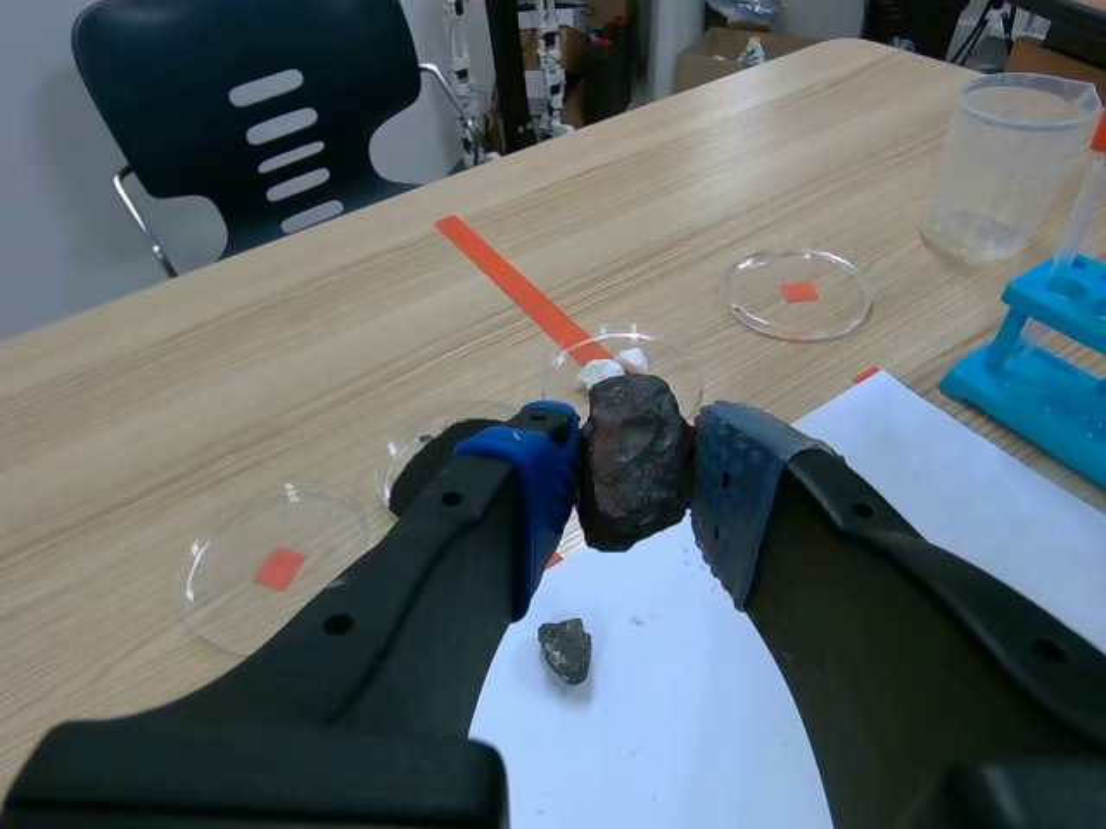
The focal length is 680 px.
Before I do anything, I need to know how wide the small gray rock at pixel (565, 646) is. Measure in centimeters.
1.8 centimetres

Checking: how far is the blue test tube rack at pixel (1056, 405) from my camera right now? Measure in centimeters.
33.8 centimetres

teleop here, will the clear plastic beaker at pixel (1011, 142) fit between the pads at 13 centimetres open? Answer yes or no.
Yes

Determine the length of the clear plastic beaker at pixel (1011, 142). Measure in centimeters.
11.5 centimetres

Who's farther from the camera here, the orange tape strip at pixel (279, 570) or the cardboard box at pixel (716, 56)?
The cardboard box

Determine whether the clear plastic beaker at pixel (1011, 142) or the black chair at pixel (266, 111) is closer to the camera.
The clear plastic beaker

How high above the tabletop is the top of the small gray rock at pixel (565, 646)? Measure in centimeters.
1.7 centimetres

